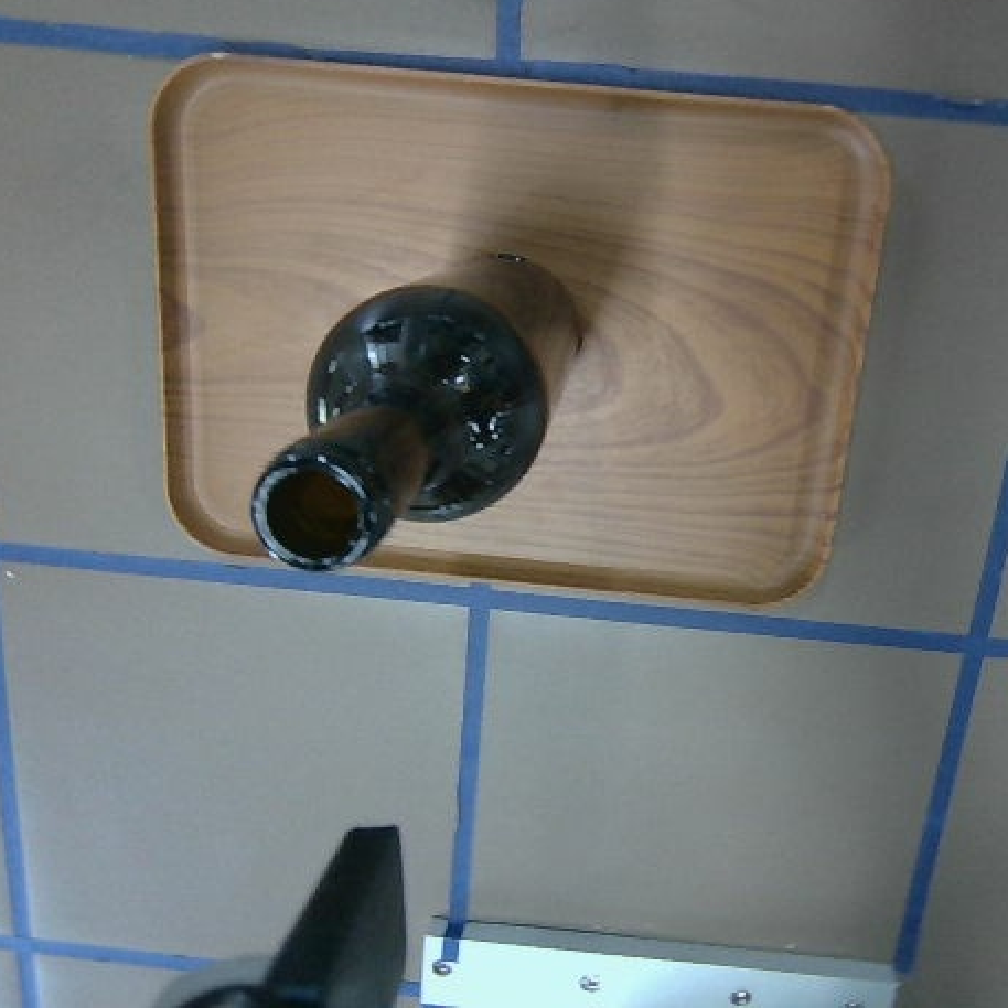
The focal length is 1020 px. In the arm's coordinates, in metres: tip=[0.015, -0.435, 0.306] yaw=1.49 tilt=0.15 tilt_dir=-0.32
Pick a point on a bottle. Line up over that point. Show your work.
Bottle: at (437, 380)
Spot straight below the gripper: (682, 432)
Error right in the picture ≈ -0.070 m
Error up in the picture ≈ 0.054 m
Picture right, in the arm's axes = (cos(yaw), sin(yaw)) = (cos(1.49), sin(1.49)) = (0.081, 0.997)
Picture up, in the arm's axes = (-sin(yaw), cos(yaw)) = (-0.997, 0.081)
Move = error right × picture right + error up × picture up = -0.070 × (0.081, 0.997) + 0.054 × (-0.997, 0.081) = (-0.060, -0.065) m
Target = tip + move = (0.015, -0.435) + (-0.060, -0.065) = (-0.045, -0.500) m
Length of the move = √((-0.060)² + (-0.065)²) = 0.088 m
Lined up before the move (within 0.02 m)? 0.088 ≥ 0.02, so no
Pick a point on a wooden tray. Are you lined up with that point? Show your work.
Wooden tray: at (706, 226)
Spot straight below the gripper: (682, 432)
Error right in the picture ≈ 0.012 m
Error up in the picture ≈ 0.091 m
Picture right, in the arm's axes = (cos(yaw), sin(yaw)) = (cos(1.49), sin(1.49)) = (0.081, 0.997)
Picture up, in the arm's axes = (-sin(yaw), cos(yaw)) = (-0.997, 0.081)
Move = error right × picture right + error up × picture up = 0.012 × (0.081, 0.997) + 0.091 × (-0.997, 0.081) = (-0.090, 0.019) m
Target = tip + move = (0.015, -0.435) + (-0.090, 0.019) = (-0.075, -0.416) m
Length of the move = √((-0.090)² + 0.019²) = 0.092 m
Lined up (within 0.02 m)? 0.092 ≥ 0.02, so no
